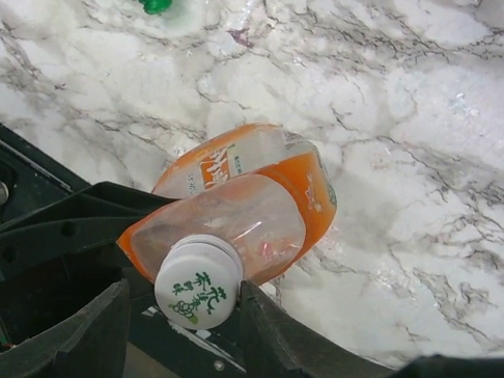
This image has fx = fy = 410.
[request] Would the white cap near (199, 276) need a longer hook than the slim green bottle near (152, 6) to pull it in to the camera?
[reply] No
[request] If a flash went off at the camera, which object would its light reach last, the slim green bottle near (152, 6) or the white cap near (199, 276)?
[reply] The slim green bottle
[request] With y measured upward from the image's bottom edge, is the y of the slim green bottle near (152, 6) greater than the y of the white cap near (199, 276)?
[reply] Yes
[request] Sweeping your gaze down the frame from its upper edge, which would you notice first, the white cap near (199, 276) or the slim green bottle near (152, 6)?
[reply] The slim green bottle
